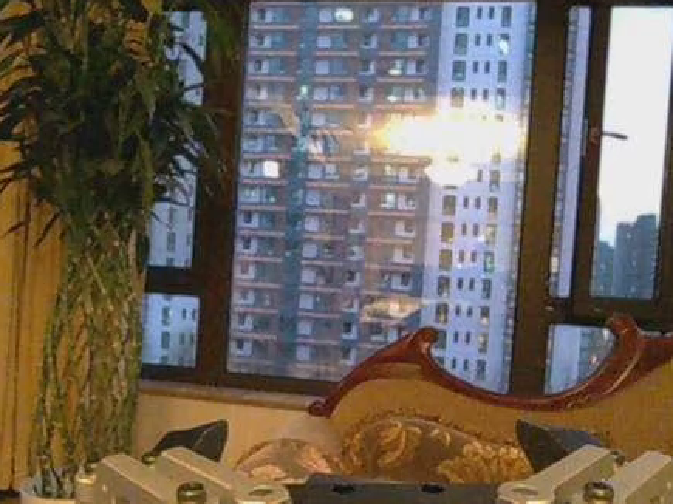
Let me know the depth of the spot at (658, 93). (Unit: meters)
Answer: Approximately 2.25 metres.
I'd like the distance from the camera to the spot at (260, 234). (Unit: meters)
Answer: That's 2.42 metres.
Let me know the depth of the spot at (223, 218). (Unit: meters)
Answer: 2.43 metres or so.
Check whether the distance from the camera to the spot at (307, 190) exceeds 5 metres. (Y/N)
Answer: N
What depth does the camera see the spot at (174, 405) at, in meters?
Answer: I'd estimate 2.35 metres.
From where this photo was taken, how far away is the spot at (437, 132), in meters?
Answer: 2.37 metres, roughly.
What distance separates the spot at (260, 234) from the spot at (223, 218), in meters?
Answer: ~0.16 metres
